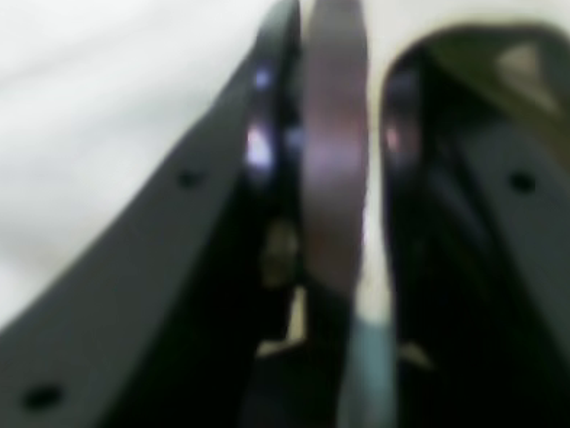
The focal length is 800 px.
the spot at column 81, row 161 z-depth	17 centimetres
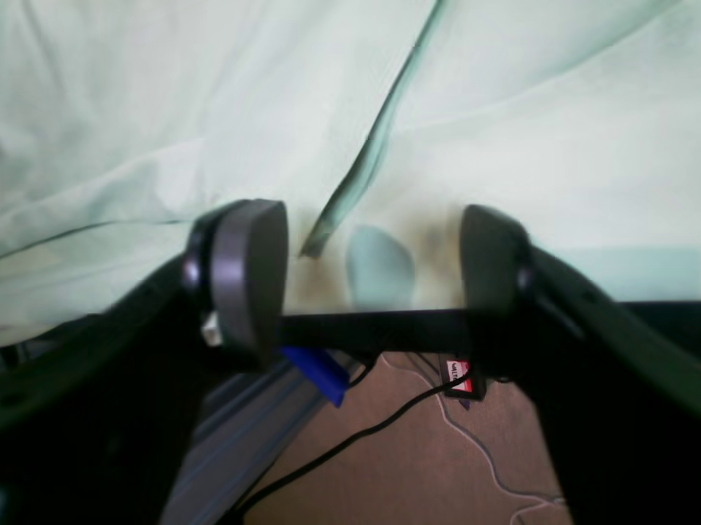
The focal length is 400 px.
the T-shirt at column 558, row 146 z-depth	13 centimetres
